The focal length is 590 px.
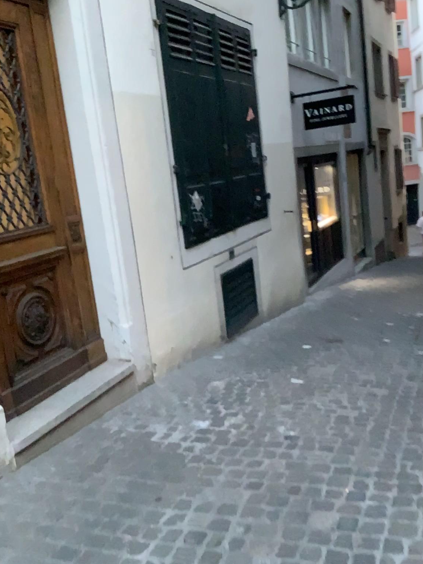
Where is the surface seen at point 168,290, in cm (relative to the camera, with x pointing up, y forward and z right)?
(-6, 466, -33)

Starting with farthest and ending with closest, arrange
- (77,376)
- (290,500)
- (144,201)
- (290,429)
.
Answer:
(144,201) > (77,376) > (290,429) > (290,500)

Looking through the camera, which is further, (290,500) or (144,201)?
(144,201)

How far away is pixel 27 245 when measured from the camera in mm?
3582

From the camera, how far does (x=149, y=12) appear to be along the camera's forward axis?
14.7 feet

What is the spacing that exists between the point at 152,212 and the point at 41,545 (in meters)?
2.64

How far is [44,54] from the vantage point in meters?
3.76

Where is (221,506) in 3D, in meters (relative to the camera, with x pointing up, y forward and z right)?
(-0.97, 2.58, 0.04)

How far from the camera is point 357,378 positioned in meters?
4.23

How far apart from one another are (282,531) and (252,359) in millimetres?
2600

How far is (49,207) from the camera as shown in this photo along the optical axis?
380cm

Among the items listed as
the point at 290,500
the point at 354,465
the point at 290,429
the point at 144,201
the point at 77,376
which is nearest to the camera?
the point at 290,500

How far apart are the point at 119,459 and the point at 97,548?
81 centimetres

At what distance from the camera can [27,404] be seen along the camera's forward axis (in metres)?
3.50

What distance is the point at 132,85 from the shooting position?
4.31 m

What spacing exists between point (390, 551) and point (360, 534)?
15 cm

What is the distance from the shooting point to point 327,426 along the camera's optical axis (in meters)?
3.38

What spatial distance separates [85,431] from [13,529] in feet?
3.40

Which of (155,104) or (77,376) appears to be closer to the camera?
(77,376)

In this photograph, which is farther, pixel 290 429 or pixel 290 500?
pixel 290 429

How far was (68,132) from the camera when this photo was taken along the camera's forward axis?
395 cm

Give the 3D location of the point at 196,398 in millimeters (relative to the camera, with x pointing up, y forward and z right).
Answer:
(-788, 4030, -100)

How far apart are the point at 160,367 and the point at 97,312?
75 centimetres
